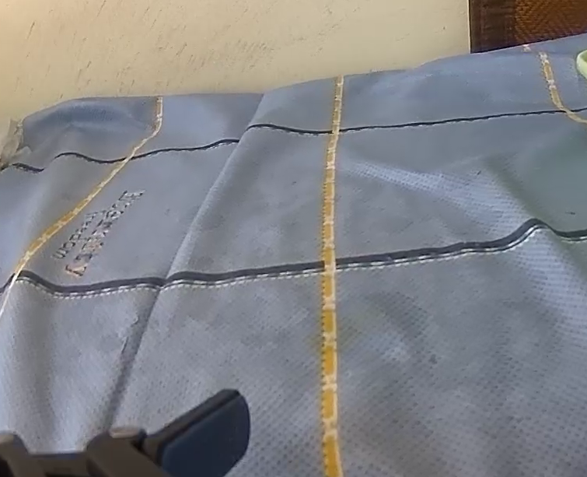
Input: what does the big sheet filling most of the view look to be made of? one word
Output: Fabric
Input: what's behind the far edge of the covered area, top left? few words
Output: A plain cream-coloured surface
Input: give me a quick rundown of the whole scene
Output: A blue-grey sheet with dark and yellow lines crossing it covers most of the view, with some creases and faint lettering on the left. Behind it is a cream surface, with a brown patterned area at the top right. Part of a dark gripper shows at the bottom left.
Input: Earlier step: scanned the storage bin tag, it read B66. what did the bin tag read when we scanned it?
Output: B66
Input: depth from camera for the blue checked cloth at x=347, y=232
Answer in meters.
Output: 0.254
